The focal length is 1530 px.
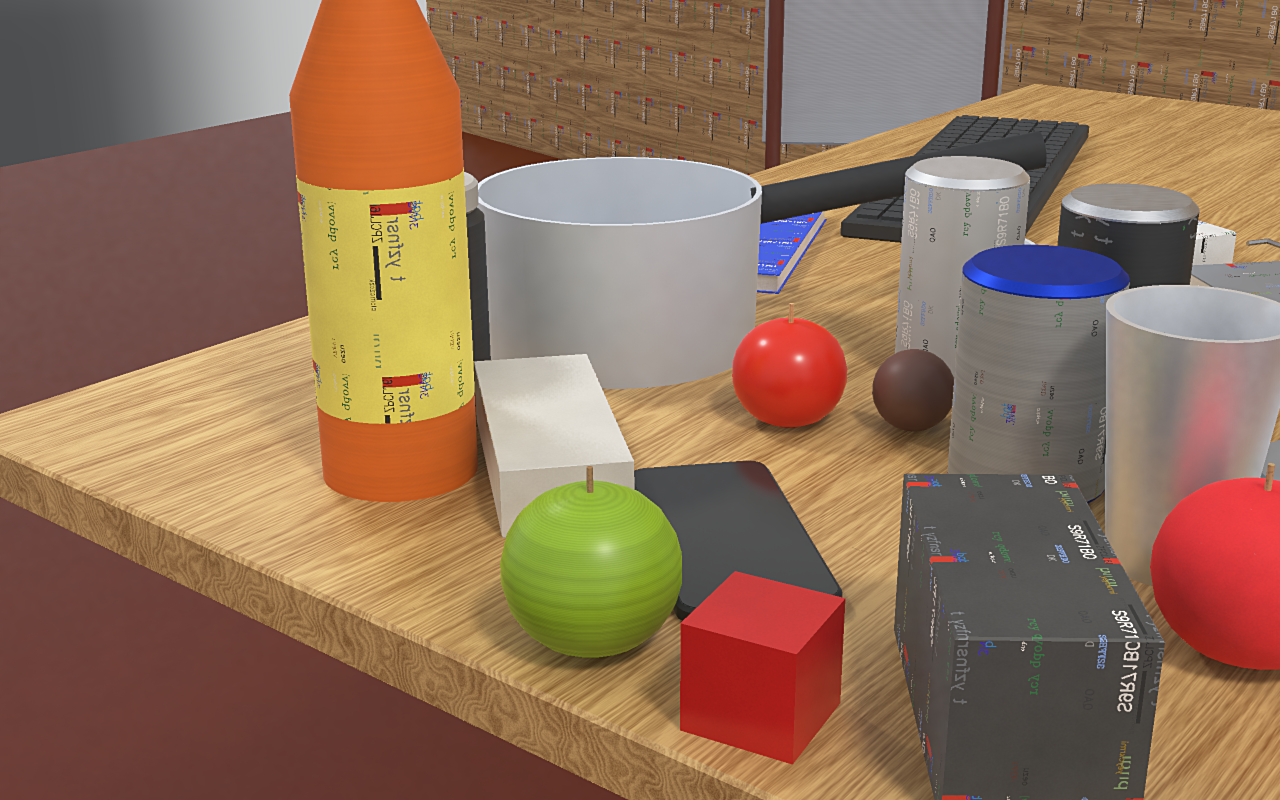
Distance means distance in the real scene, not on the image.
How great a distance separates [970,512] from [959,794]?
10.6 cm

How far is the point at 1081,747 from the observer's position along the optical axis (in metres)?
0.479

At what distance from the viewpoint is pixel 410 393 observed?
70.3 centimetres

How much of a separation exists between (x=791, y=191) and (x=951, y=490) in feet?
1.201

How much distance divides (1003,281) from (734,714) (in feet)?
0.827

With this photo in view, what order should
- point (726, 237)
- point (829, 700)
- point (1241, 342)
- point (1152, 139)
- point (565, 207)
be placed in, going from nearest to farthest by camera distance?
point (829, 700) < point (1241, 342) < point (726, 237) < point (565, 207) < point (1152, 139)

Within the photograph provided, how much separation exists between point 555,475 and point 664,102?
13.506 feet

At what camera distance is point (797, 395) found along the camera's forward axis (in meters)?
0.774

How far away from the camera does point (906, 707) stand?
1.822 ft

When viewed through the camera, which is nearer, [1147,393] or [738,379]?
[1147,393]

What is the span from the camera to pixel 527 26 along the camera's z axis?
515.1 centimetres

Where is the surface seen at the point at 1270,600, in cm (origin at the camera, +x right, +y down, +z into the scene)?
(22.4, 7.1, 54.2)

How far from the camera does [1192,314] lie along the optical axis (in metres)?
0.654

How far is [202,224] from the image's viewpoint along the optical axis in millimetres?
4402

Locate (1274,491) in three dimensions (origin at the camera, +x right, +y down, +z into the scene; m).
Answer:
(0.234, 0.034, 0.564)

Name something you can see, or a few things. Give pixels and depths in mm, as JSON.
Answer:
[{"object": "ball", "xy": [913, 390], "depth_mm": 773}]

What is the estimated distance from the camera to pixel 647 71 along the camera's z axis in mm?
4712

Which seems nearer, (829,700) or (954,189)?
(829,700)
